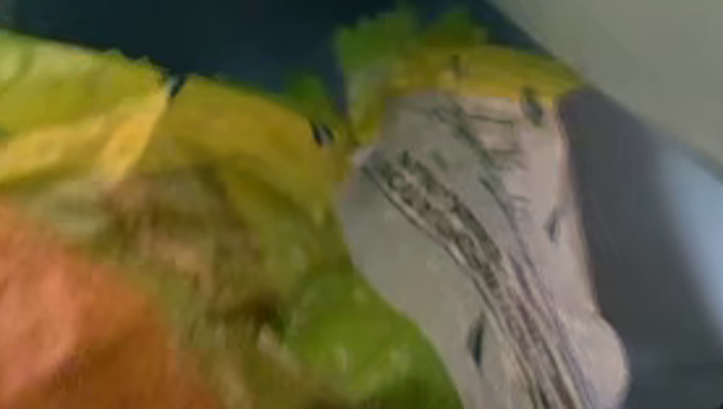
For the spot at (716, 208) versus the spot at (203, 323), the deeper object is the spot at (716, 208).
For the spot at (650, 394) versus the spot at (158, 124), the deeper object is the spot at (650, 394).
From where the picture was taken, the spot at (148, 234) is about 6.1 cm away.
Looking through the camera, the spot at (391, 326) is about 7.3 cm away.
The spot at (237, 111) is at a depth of 6.8 cm.
